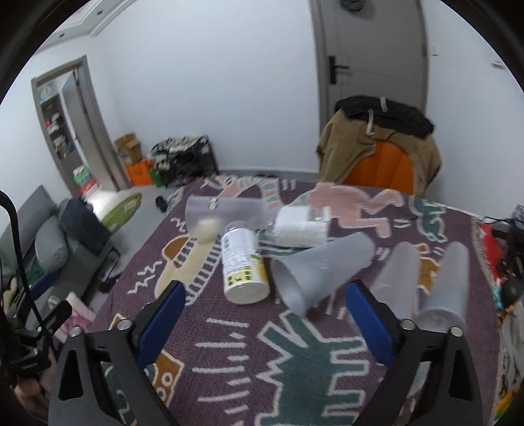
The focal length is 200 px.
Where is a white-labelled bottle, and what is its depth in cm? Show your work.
Location: (302, 227)
Opposite edges: (272, 224), (328, 228)
Size in the image = sqrt((328 - 272)^2 + (228 - 224)^2) = 56 px
Actual size: about 9.3 cm
Depth = focal length * actual size / size in the image = 200 * 9.3 / 56 = 33.2 cm
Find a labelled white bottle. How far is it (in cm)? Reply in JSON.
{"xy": [242, 265], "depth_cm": 27.3}
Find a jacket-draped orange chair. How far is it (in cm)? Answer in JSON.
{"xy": [380, 153], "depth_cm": 82.6}
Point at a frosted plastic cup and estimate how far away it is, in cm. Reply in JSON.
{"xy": [319, 272], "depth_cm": 23.8}
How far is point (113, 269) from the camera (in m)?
1.333
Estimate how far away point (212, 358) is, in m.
0.233
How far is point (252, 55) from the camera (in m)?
1.146
